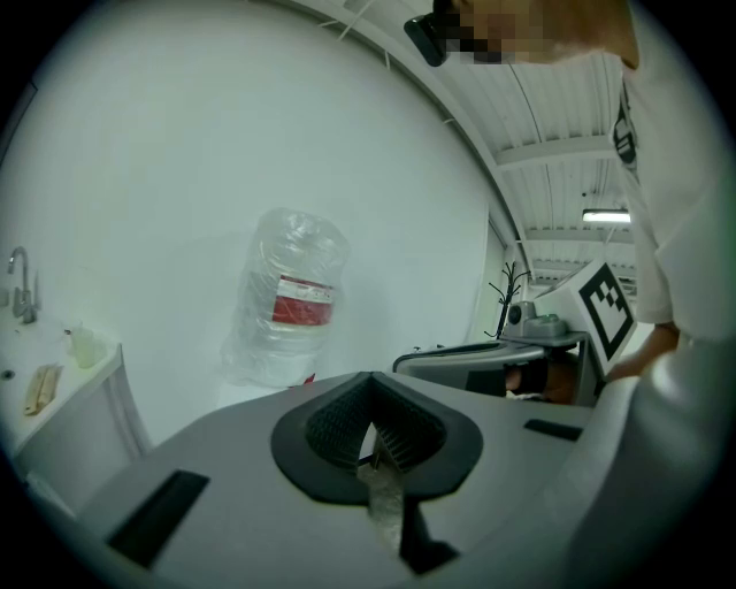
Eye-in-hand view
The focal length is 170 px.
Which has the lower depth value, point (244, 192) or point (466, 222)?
Comparing point (244, 192) with point (466, 222), the nearer to the camera is point (244, 192).

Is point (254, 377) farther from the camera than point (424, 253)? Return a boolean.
False

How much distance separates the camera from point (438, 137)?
The distance between the lens and point (438, 137) is 95 cm.

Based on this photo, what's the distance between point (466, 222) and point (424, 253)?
The estimated distance from point (424, 253) to point (466, 222) is 64 cm.

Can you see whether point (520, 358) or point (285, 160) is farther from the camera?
Between point (285, 160) and point (520, 358), the one that lies farther from the camera is point (285, 160).

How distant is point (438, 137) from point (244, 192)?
The vector from point (244, 192) to point (438, 137) has a length of 131 cm.

